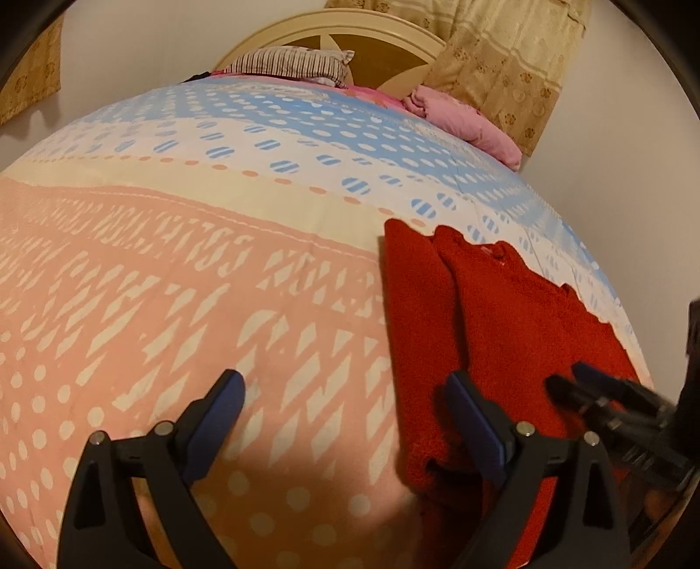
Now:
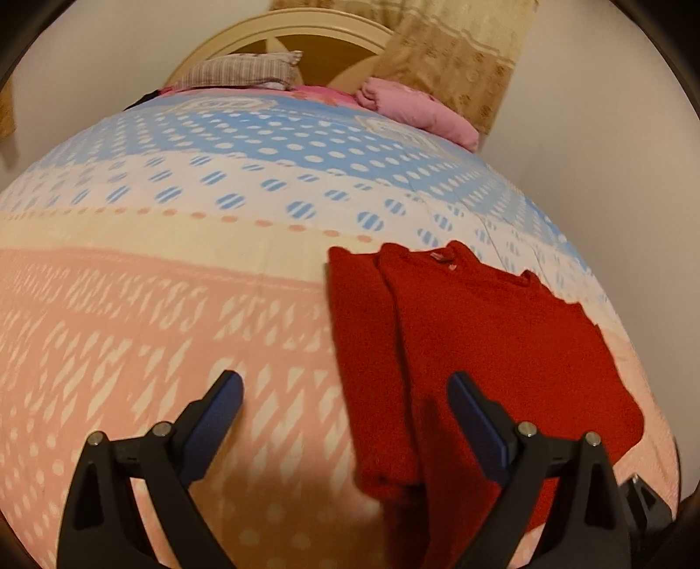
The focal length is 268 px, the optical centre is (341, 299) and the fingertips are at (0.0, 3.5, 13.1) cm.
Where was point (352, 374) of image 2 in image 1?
[405, 346]
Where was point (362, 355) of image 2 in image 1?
[417, 328]
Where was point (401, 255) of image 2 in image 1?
[456, 240]
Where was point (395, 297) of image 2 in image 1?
[453, 275]
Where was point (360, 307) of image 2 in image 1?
[416, 280]
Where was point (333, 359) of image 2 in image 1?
[384, 329]
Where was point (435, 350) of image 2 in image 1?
[488, 334]
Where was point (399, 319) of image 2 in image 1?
[457, 296]
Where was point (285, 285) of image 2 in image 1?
[337, 248]
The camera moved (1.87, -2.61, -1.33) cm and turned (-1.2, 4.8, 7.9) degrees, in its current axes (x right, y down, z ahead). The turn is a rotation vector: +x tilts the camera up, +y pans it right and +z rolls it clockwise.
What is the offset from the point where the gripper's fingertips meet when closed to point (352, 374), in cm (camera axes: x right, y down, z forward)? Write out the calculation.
Match in image 1: (405, 346)
Lens distortion: small
Corrected for the turn = (405, 346) rotated by (1.2, -4.8, -7.9) degrees = (387, 332)
Disparity in y = 332 - 374 = -42 px
Pixels from centre = 332 - 299 = 33 px
Depth = (focal length * move down - pixels from centre * move ahead) / disparity = (268 * (-2.61) - 33 * (-1.33)) / (-42) = (-699.48 - (-43.89)) / (-42) = -655.59 / (-42) = 15.6 cm
Right of the camera = (x - centre x) * depth / focal length = (352 - 341) * 15.6 / 268 = 0.6 cm
Down from the camera = (y - centre y) * depth / focal length = (374 - 299) * 15.6 / 268 = 4.4 cm
From the fingertips = (right, down, depth) - fingertips = (0.6, 4.4, 15.6) - (0.0, 3.5, 13.1) = (0.6, 0.9, 2.5) cm
If I closed now, would that point be between the fingertips? no
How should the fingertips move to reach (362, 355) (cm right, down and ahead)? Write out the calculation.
Match in image 1: (417, 328)
Lens distortion: small
Corrected for the turn = (417, 328) rotated by (1.2, -4.8, -7.9) degrees = (396, 313)
Disparity in y = 313 - 355 = -42 px
Pixels from centre = 313 - 299 = 14 px
Depth = (focal length * move down - pixels from centre * move ahead) / disparity = (268 * (-2.61) - 14 * (-1.33)) / (-42) = (-699.48 - (-18.62)) / (-42) = -680.86 / (-42) = 16.2 cm
Right of the camera = (x - centre x) * depth / focal length = (362 - 341) * 16.2 / 268 = 1.3 cm
Down from the camera = (y - centre y) * depth / focal length = (355 - 299) * 16.2 / 268 = 3.4 cm
From the fingertips = (right, down, depth) - fingertips = (1.3, 3.4, 16.2) - (0.0, 3.5, 13.1) = (1.3, -0.1, 3.1) cm
If I closed now, would that point be between the fingertips? no
